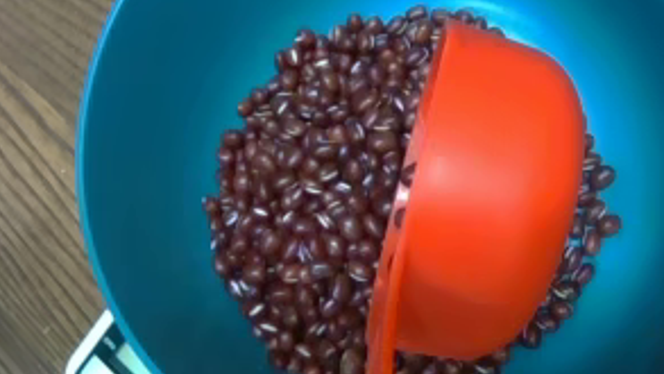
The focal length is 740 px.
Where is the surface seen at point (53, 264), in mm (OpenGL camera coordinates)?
(-112, -32, -306)

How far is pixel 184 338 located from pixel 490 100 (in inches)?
4.09

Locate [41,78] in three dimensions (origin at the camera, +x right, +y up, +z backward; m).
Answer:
(-0.121, 0.045, -0.329)

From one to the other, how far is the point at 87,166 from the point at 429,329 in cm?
10.0

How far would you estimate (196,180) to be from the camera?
0.233m

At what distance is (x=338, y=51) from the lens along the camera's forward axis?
24.4 cm

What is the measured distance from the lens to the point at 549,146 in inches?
5.54

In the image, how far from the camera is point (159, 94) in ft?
0.721

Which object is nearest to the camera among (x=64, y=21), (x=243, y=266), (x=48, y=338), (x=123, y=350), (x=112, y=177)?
(x=112, y=177)

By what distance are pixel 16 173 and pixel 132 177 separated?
0.442 ft

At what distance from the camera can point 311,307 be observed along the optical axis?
209 millimetres

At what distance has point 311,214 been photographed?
21.8 centimetres

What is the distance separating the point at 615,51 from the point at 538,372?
96 mm

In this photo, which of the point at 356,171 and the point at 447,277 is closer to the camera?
the point at 447,277

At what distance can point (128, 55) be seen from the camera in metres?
0.207

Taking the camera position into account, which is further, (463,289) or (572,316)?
(572,316)

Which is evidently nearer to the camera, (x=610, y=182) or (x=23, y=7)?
(x=610, y=182)

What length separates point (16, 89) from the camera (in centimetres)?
33.0

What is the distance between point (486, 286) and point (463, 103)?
3.5 centimetres

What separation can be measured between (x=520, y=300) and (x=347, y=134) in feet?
0.310

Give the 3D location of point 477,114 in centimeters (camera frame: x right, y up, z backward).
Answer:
(2.8, 1.4, -14.0)

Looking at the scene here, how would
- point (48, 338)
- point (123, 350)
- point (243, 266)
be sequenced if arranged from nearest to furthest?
point (243, 266) < point (123, 350) < point (48, 338)

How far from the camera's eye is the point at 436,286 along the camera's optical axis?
0.460ft
